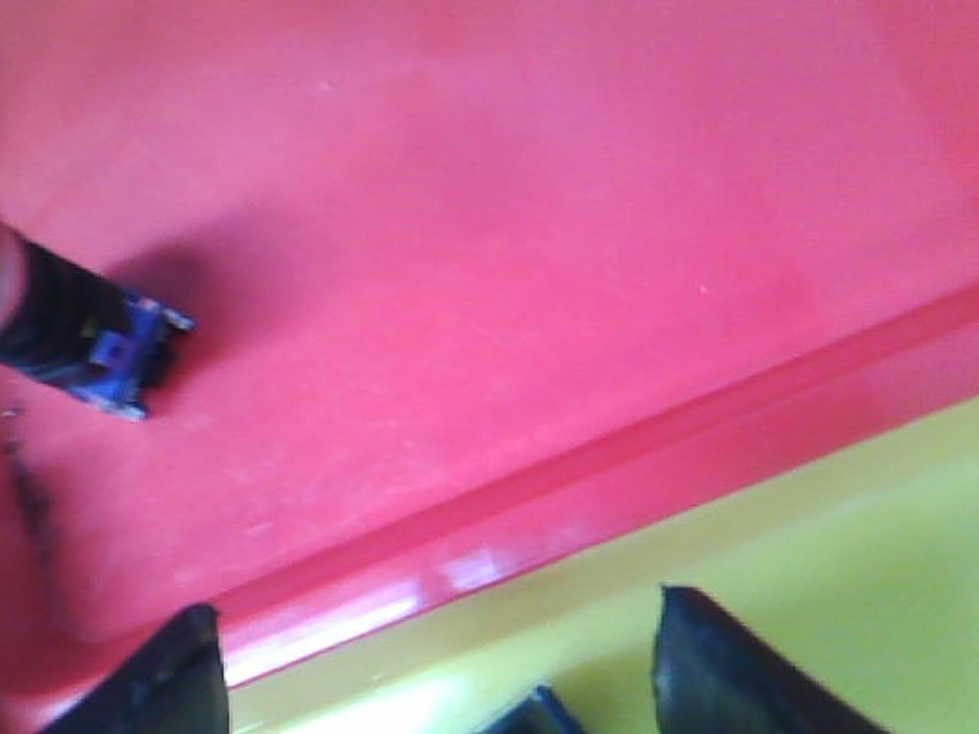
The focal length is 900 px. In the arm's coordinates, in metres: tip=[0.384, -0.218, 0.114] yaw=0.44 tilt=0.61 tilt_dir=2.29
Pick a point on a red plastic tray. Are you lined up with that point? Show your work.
Red plastic tray: pixel (538, 276)
Going straight down, the gripper lands at: (531, 646)
Offset right in the picture ≈ 0.006 m
Offset up in the picture ≈ 0.088 m
Picture right, in the arm's axes = (cos(yaw), sin(yaw)) = (cos(0.44), sin(0.44)) = (0.905, 0.426)
Picture up, in the arm's axes = (-sin(yaw), cos(yaw)) = (-0.426, 0.905)
Move = offset right × picture right + offset up × picture up = 0.006 × (0.905, 0.426) + 0.088 × (-0.426, 0.905) = (-0.032, 0.082) m
Target = tip + move = (0.384, -0.218) + (-0.032, 0.082) = (0.352, -0.136) m
Distance to move = √((-0.032)² + 0.082²) = 0.088 m
Lined up (within 0.02 m)? 0.088 ≥ 0.02, so no
